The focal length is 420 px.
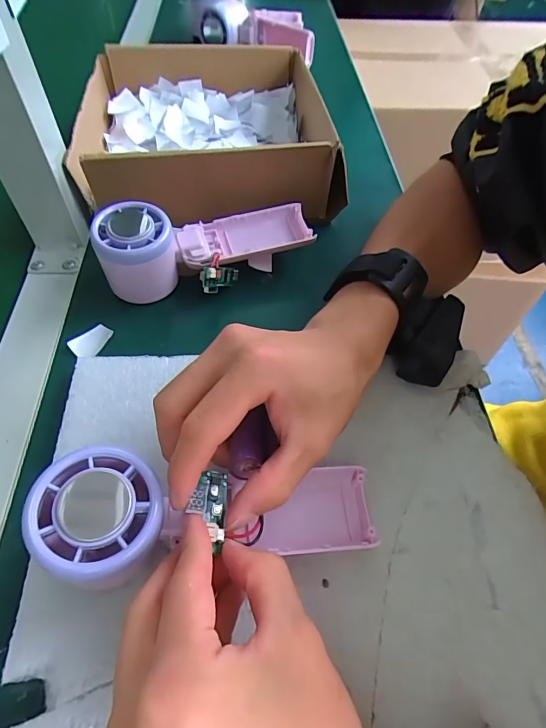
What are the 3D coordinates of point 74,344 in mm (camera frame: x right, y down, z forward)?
(-141, -14, 300)

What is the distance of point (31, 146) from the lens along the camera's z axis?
29.2cm

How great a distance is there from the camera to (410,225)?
30.2cm

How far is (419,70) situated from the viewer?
79.4 cm

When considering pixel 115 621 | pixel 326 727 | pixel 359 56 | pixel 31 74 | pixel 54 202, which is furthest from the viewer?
pixel 359 56

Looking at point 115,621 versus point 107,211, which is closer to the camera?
point 115,621

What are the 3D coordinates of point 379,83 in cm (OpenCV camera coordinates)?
(20.1, -52.8, 79.3)

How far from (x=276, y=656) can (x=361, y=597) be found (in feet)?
0.30

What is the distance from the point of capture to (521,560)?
0.22 meters

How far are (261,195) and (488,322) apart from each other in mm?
850

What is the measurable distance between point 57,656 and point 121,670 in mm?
72

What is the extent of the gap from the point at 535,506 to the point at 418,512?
0.223 feet

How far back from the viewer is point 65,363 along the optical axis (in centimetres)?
29.5

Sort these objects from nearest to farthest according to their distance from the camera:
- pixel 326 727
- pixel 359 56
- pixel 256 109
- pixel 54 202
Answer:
pixel 326 727 < pixel 54 202 < pixel 256 109 < pixel 359 56

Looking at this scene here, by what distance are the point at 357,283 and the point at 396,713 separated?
0.742 feet

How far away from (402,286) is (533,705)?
22.2 centimetres

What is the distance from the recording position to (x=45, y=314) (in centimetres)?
32.4

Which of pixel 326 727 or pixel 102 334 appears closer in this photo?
pixel 326 727

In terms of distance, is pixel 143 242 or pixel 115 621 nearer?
pixel 115 621

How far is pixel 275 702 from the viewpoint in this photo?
12.8 centimetres

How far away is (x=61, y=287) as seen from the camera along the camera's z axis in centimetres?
33.7

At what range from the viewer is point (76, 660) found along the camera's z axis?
194 mm

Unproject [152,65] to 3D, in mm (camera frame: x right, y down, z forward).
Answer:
(-129, -322, 455)
